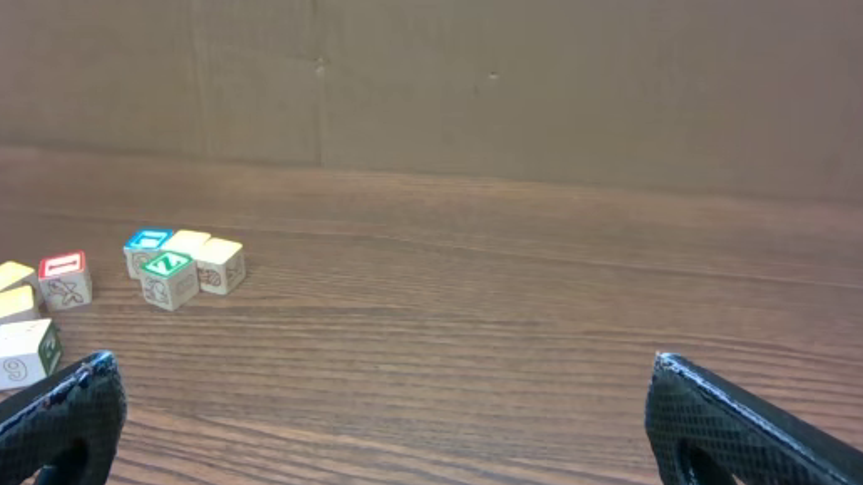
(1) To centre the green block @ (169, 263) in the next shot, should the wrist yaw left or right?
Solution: left
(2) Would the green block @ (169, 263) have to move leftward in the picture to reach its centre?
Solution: no
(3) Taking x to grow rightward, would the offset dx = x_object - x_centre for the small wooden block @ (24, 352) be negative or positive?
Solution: negative
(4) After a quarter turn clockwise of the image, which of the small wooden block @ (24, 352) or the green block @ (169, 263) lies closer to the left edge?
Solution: the small wooden block
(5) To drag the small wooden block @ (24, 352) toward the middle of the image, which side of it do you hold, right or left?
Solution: right
